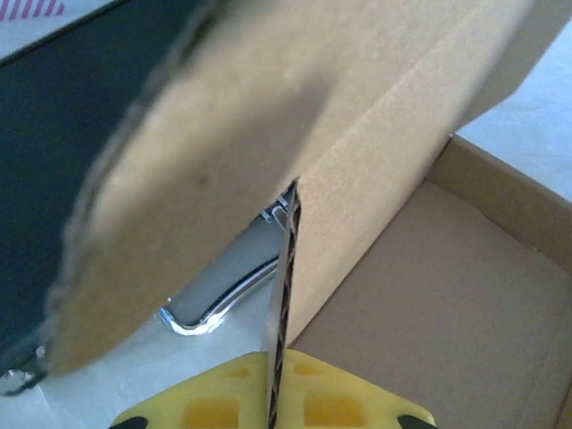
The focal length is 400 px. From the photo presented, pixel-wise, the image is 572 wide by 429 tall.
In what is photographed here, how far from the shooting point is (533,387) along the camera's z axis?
23.7 centimetres

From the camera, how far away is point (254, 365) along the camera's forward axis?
81 millimetres

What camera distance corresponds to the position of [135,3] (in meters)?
0.304

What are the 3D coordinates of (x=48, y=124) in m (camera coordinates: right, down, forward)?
(-0.153, -0.058, 0.249)

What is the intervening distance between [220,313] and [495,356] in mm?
173

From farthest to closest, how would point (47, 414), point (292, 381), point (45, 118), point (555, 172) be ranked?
point (555, 172) → point (45, 118) → point (47, 414) → point (292, 381)

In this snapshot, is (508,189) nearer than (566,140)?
Yes

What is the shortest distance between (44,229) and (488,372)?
0.273 metres

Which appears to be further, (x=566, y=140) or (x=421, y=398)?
(x=566, y=140)

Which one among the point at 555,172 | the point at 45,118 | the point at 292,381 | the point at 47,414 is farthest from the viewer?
the point at 555,172

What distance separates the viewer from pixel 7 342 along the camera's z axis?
18.9 cm

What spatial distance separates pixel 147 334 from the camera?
25.2 centimetres

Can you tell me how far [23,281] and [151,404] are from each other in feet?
0.584

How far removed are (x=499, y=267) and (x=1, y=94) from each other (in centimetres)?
35.7

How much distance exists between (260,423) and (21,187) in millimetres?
231

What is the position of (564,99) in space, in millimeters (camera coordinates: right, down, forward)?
(232, -96, 341)

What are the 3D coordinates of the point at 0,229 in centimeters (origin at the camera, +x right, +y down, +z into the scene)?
(-16.1, 0.8, 21.4)

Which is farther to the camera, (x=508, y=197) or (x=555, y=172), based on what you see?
(x=555, y=172)

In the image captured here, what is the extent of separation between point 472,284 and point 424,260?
3.4 centimetres

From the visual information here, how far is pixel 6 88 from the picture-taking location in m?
0.264

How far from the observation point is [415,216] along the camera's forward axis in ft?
0.918

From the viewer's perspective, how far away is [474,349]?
0.246m

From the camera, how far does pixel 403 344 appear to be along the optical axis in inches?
9.63
